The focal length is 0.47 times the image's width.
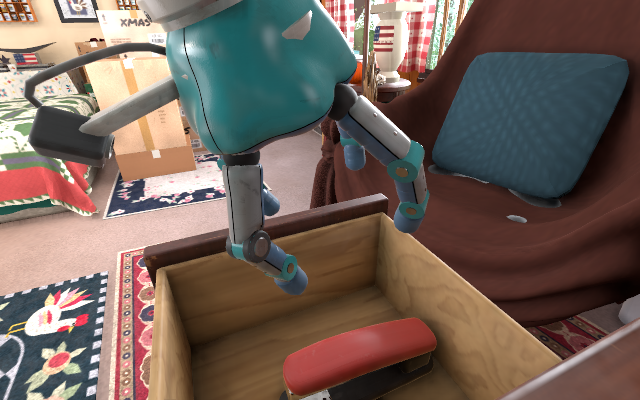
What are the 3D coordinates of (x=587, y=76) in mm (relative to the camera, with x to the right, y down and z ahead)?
(672, -310, 779)

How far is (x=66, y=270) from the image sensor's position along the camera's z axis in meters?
1.393

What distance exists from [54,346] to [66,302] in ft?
0.725

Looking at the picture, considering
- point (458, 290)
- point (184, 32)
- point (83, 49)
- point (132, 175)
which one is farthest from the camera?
point (83, 49)

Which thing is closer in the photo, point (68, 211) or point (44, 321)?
point (44, 321)

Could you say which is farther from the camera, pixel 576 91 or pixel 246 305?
pixel 576 91

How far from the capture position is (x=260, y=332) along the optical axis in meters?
0.338

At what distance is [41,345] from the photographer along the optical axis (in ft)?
3.424

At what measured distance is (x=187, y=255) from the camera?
0.284m

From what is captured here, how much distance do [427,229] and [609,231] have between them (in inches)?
12.40

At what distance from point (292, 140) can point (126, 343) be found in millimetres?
2300

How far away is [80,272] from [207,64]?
1674 mm

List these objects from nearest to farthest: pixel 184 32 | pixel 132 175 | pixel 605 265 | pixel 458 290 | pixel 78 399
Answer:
pixel 184 32 < pixel 458 290 < pixel 605 265 < pixel 78 399 < pixel 132 175

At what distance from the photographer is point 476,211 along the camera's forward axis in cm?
73.5

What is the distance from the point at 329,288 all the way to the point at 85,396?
3.206 feet

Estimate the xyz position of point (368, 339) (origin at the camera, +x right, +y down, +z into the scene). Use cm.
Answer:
(4.1, 11.8, 26.3)

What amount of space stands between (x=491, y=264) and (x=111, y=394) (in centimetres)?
107.6

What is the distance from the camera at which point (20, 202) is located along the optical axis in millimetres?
1719

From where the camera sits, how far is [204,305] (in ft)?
1.006

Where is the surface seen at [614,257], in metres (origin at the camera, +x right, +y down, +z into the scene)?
(0.473, 0.092, 0.497)

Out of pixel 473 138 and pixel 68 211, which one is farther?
pixel 68 211

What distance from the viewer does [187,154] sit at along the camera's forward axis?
2.326 meters

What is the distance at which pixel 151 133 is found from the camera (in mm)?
2167
